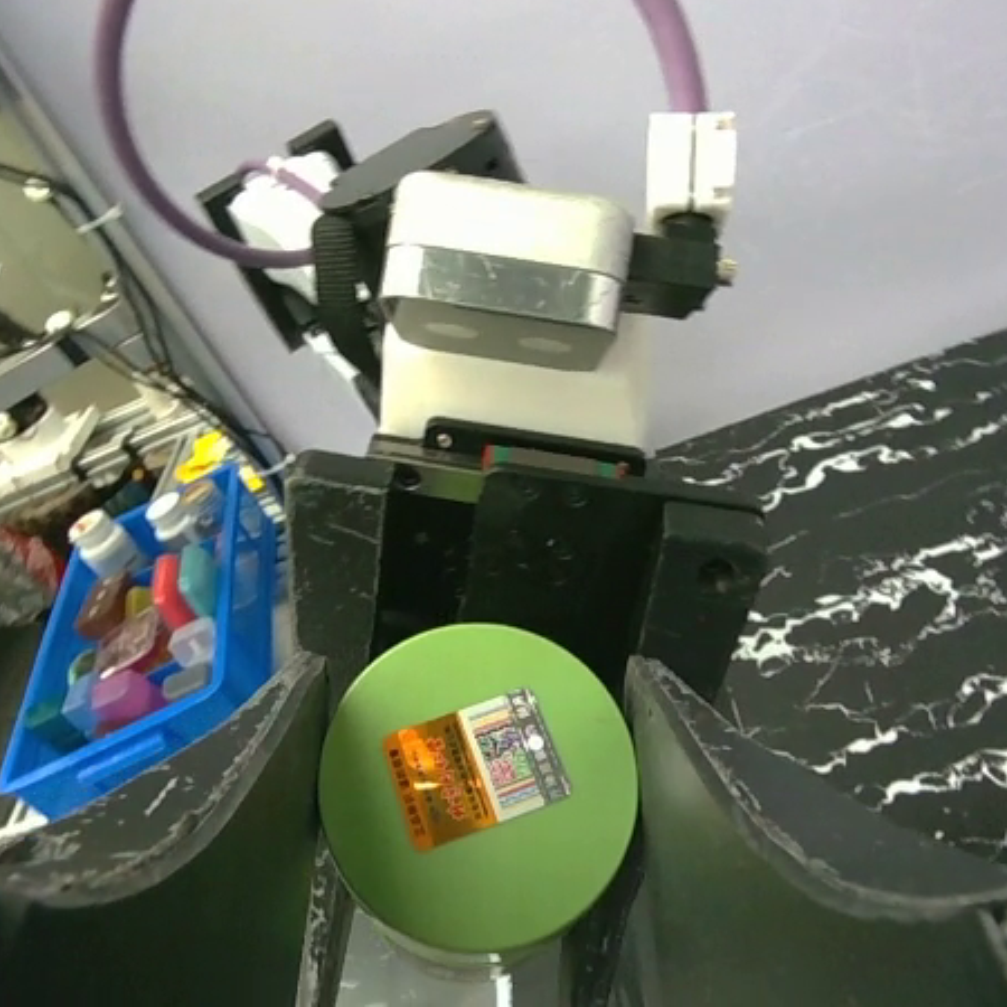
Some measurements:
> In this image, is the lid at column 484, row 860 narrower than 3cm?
No
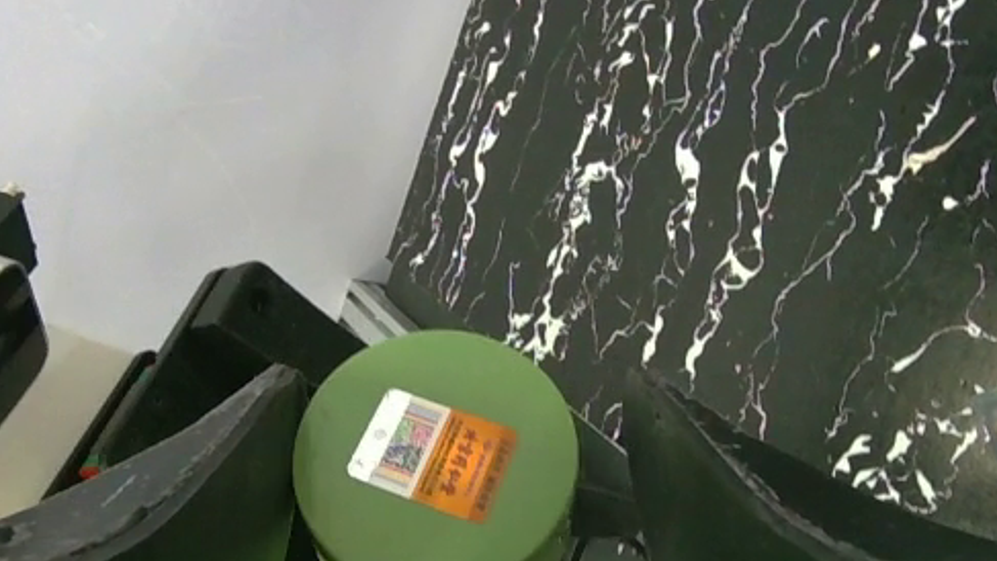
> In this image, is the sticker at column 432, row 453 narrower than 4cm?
Yes
